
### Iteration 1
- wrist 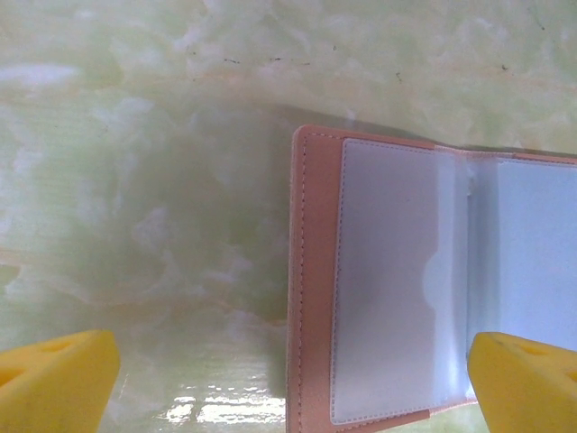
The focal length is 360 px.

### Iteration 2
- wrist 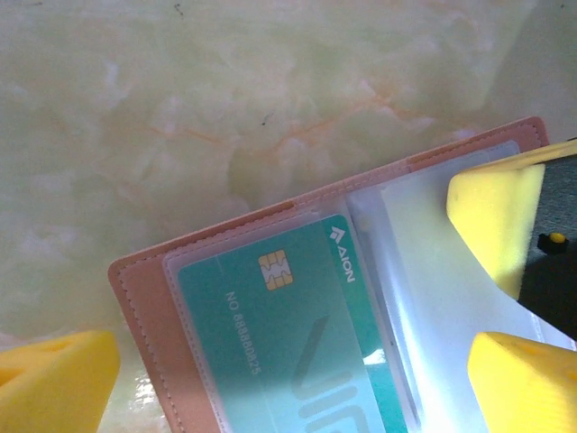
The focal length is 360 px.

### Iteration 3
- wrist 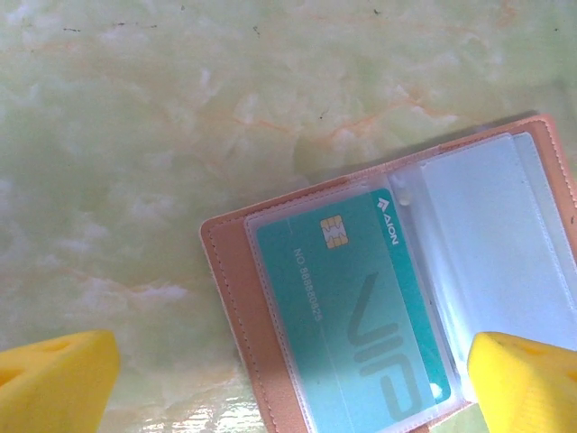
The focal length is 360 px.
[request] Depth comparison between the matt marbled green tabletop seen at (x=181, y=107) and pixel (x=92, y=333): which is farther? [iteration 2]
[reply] The matt marbled green tabletop seen at (x=181, y=107)
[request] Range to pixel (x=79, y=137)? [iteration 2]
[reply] 10.4 cm
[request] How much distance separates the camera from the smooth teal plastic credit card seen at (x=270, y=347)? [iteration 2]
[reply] 10.9 cm
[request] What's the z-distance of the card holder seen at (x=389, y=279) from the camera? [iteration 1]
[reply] 13.0 cm
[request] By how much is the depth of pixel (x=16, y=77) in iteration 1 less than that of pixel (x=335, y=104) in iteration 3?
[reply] 3.2 cm
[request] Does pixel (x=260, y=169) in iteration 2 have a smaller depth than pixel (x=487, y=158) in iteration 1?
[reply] Yes
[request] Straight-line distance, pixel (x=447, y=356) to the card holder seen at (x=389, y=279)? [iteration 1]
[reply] 4.0 cm
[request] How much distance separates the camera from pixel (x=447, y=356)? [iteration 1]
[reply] 13.6 cm
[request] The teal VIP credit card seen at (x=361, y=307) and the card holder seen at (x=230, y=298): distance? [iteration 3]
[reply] 4.8 cm
